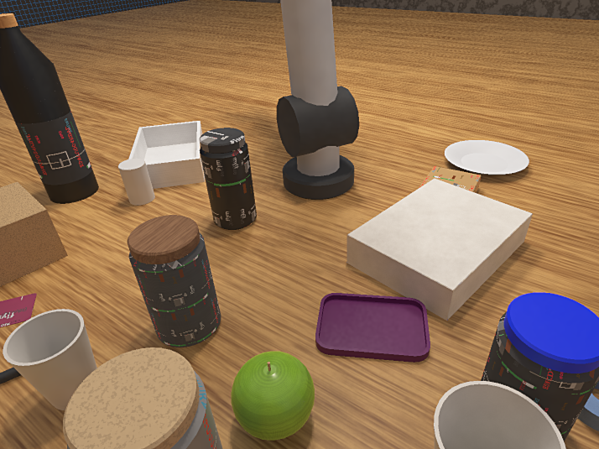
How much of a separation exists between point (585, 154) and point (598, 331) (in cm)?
69.6

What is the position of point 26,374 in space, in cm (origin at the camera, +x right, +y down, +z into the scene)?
(-25.2, 13.9, 39.6)

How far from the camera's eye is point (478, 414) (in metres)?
0.342

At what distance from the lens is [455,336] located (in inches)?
19.30

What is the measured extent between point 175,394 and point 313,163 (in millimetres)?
535

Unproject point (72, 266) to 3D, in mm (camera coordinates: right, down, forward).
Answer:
(-339, 63, 641)

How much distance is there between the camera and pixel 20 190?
668 millimetres

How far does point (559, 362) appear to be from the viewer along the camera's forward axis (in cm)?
29.8

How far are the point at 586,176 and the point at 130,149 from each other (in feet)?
3.163

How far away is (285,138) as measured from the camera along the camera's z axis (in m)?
0.753

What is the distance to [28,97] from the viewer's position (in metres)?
0.690

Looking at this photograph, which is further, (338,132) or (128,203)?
(128,203)

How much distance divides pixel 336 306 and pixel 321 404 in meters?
0.136

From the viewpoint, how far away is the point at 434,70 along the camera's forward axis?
1429mm

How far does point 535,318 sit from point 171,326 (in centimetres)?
36.3

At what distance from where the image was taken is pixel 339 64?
1559 mm

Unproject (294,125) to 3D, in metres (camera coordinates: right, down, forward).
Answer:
(-0.009, -0.164, 0.700)

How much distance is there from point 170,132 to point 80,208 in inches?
11.38

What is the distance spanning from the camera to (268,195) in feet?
2.573
